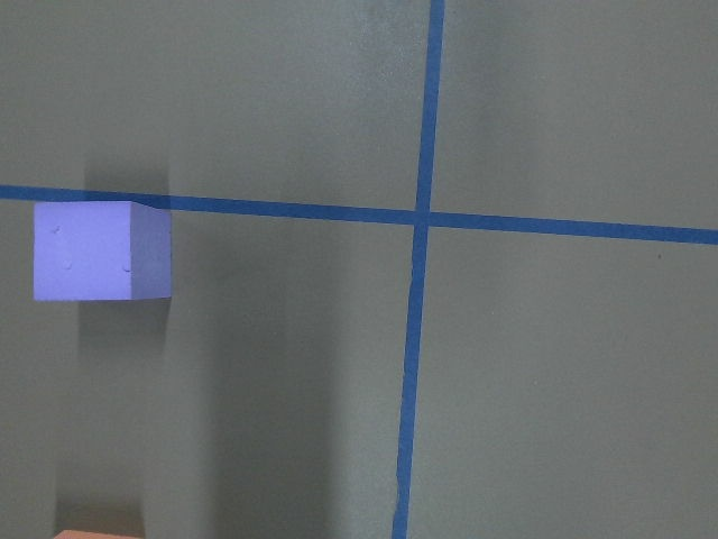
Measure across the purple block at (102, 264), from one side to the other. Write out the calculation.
Real size ≈ 6.0 cm
Opposite edges: (102, 201), (102, 300)
Size in pixels = 300 - 201 = 99 px
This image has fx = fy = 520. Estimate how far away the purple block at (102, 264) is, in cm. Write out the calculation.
Depth = focal length · real size / size in pixels = 520 · 6.0 / 99 = 31.5 cm
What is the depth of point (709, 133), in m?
0.363
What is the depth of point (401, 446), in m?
0.367
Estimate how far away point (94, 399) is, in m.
0.374
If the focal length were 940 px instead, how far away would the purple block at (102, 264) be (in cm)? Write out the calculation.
Depth = focal length · real size / size in pixels = 940 · 6.0 / 99 = 57.0 cm
